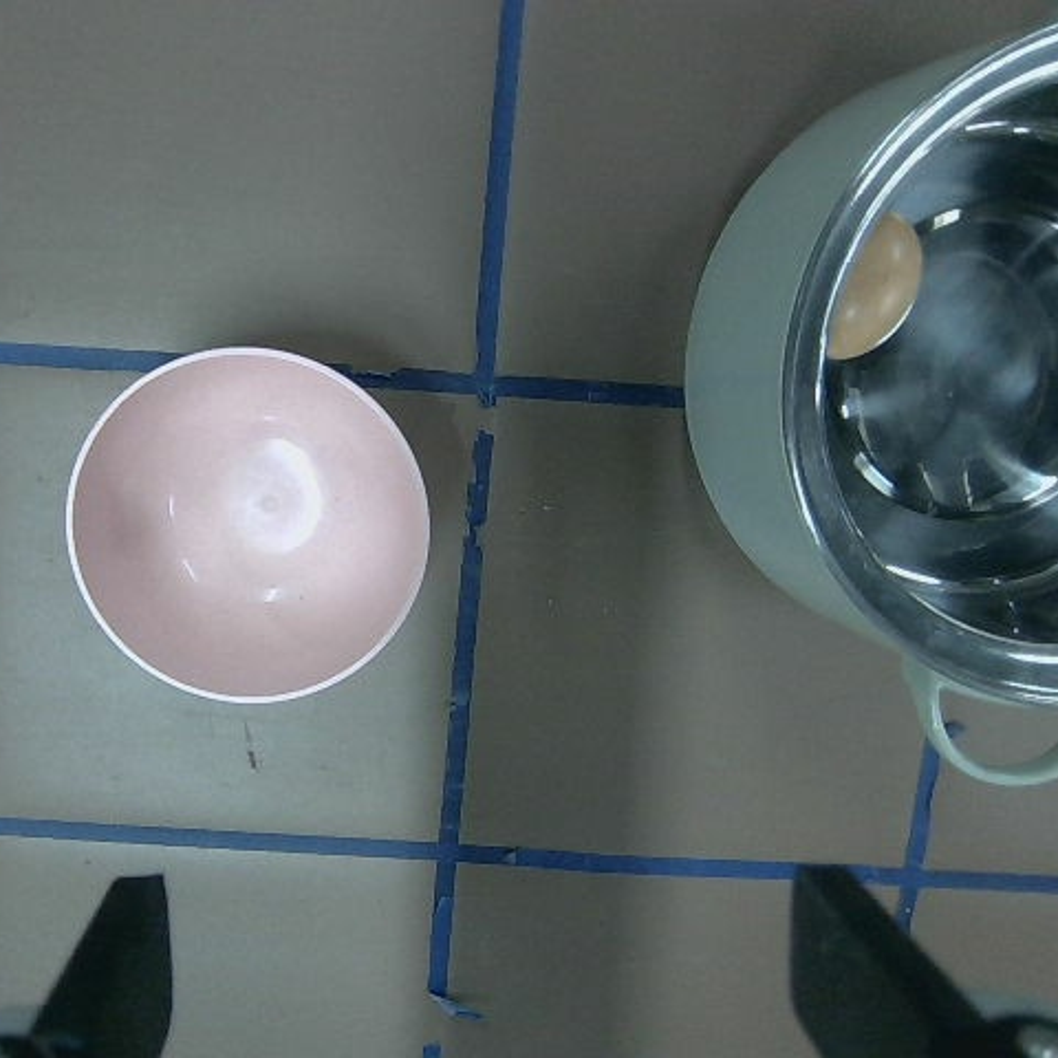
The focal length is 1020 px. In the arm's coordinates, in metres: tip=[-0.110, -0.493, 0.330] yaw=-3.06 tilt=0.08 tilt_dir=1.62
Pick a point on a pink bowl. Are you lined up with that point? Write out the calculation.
Pink bowl: at (247, 505)
Going straight down, the gripper lands at: (426, 553)
Gap right in the image ≈ -0.081 m
Gap up in the image ≈ 0.011 m
Image right, in the arm's axes = (cos(yaw), sin(yaw)) = (cos(-3.06), sin(-3.06)) = (-0.997, -0.082)
Image up, in the arm's axes = (-sin(yaw), cos(yaw)) = (0.082, -0.997)
Move = gap right × image right + gap up × image up = -0.081 × (-0.997, -0.082) + 0.011 × (0.082, -0.997) = (0.082, -0.004) m
Target = tip + move = (-0.110, -0.493) + (0.082, -0.004) = (-0.028, -0.497) m
Length of the move = √(0.082² + (-0.004)²) = 0.082 m
Lined up (within 0.02 m)? 0.082 ≥ 0.02, so no
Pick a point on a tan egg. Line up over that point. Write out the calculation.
Tan egg: at (880, 292)
Going straight down, the gripper lands at: (426, 553)
Gap right in the image ≈ 0.178 m
Gap up in the image ≈ 0.103 m
Image right, in the arm's axes = (cos(yaw), sin(yaw)) = (cos(-3.06), sin(-3.06)) = (-0.997, -0.082)
Image up, in the arm's axes = (-sin(yaw), cos(yaw)) = (0.082, -0.997)
Move = gap right × image right + gap up × image up = 0.178 × (-0.997, -0.082) + 0.103 × (0.082, -0.997) = (-0.169, -0.117) m
Target = tip + move = (-0.110, -0.493) + (-0.169, -0.117) = (-0.279, -0.610) m
Length of the move = √((-0.169)² + (-0.117)²) = 0.206 m
Lined up to begin with (within 0.02 m)? 0.206 ≥ 0.02, so no
